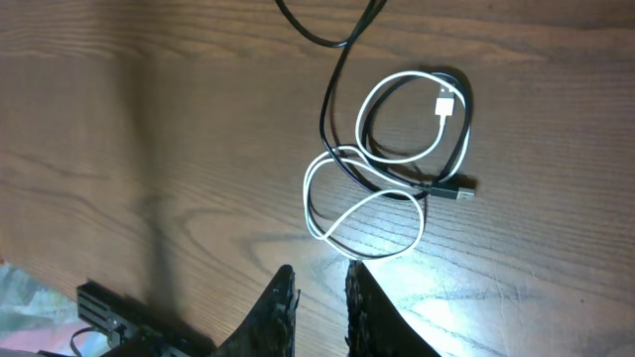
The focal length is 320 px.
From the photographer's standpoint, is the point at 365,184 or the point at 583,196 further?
the point at 365,184

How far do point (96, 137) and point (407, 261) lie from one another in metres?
0.49

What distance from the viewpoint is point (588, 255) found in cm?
23.5

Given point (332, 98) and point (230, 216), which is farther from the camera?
point (230, 216)

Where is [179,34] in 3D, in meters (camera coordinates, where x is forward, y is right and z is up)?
(0.393, -0.166, 0.175)

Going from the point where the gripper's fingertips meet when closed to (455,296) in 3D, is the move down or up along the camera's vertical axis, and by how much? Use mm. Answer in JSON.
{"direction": "down", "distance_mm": 71}

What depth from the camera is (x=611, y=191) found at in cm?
22.5

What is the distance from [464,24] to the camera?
252 mm

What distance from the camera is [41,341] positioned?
33.57 inches

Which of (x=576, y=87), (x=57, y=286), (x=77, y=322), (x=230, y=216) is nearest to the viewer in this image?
(x=576, y=87)

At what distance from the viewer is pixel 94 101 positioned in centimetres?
49.1

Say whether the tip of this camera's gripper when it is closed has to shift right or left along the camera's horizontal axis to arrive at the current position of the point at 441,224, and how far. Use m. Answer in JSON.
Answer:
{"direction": "right", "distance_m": 0.111}

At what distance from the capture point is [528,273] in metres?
0.26

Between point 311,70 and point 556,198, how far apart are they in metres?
0.23

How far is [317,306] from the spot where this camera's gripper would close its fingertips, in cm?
28.0

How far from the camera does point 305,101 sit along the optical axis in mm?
326

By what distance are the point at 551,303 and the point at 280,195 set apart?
10.21 inches

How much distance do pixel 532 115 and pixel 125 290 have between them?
0.60m

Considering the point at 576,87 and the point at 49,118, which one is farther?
the point at 49,118

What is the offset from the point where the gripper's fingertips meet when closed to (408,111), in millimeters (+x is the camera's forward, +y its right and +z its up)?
(186, 82, 92)

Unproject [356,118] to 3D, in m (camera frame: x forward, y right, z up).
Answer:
(0.303, 0.040, 0.055)

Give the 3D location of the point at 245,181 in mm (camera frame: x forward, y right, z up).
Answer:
(375, -80, -6)

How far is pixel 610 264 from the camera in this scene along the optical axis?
9.07 inches

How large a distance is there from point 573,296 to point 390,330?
0.27 m

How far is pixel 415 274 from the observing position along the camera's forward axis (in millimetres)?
297

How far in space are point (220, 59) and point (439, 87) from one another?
0.24 m

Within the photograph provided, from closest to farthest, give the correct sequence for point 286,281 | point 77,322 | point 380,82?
point 286,281 → point 380,82 → point 77,322
